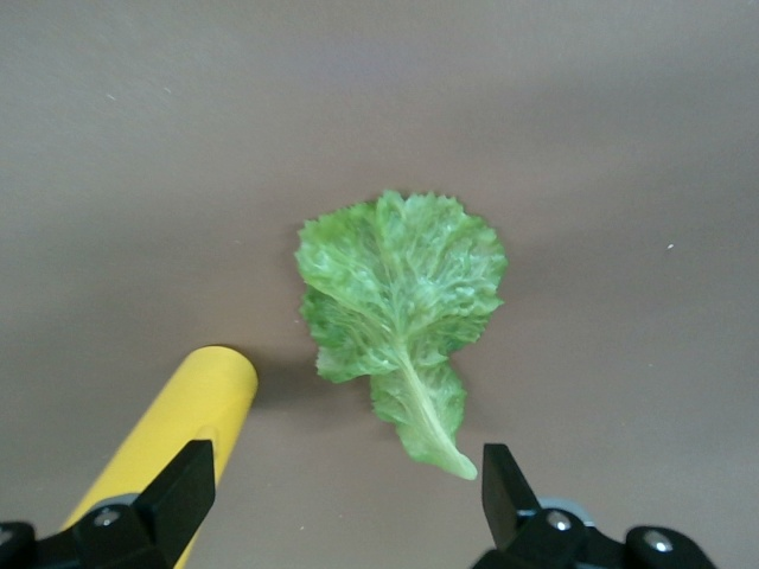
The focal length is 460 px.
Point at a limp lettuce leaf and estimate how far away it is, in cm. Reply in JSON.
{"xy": [401, 273], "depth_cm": 24.3}
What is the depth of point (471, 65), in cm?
21.8
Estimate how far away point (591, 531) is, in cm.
10.4
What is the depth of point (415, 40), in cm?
21.4
